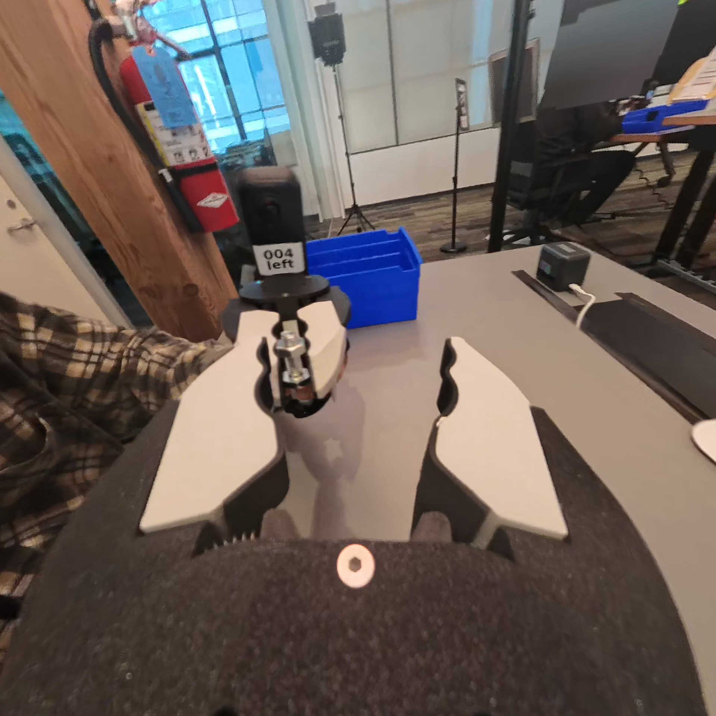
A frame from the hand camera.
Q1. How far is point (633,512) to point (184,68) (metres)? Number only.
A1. 5.548

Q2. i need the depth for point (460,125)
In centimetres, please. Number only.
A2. 222.6

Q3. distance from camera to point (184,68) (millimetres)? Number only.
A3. 3675

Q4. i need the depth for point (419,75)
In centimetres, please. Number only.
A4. 389.5

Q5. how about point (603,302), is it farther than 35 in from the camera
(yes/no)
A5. no

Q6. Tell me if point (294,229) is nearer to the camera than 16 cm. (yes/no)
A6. no

